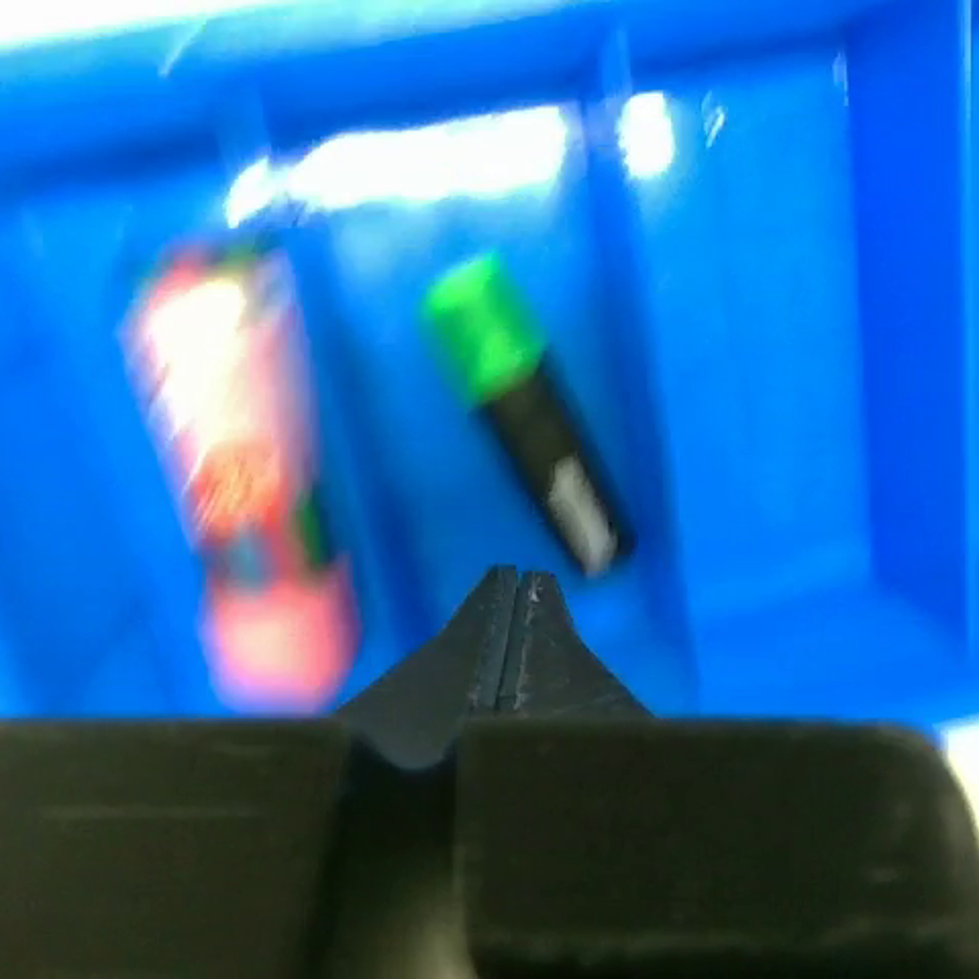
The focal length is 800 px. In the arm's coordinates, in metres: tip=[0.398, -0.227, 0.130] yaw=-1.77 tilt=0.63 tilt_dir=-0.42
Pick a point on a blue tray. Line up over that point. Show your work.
Blue tray: pixel (865, 266)
Spot straight below the gripper: (481, 456)
Offset right in the picture ~ 0.119 m
Offset up in the picture ~ 0.059 m
Picture right, in the arm's axes = (cos(yaw), sin(yaw)) = (cos(-1.77), sin(-1.77)) = (-0.198, -0.980)
Picture up, in the arm's axes = (-sin(yaw), cos(yaw)) = (0.980, -0.198)
Move = offset right * picture right + offset up * picture up = 0.119 * (-0.198, -0.980) + 0.059 * (0.980, -0.198) = (0.034, -0.128) m
New position = tip + move = (0.398, -0.227) + (0.034, -0.128) = (0.432, -0.355) m
Length of the move = sqrt(0.034**2 + (-0.128)**2) = 0.132 m
Lined up already (within 0.02 m)? 0.132 >= 0.02, so no
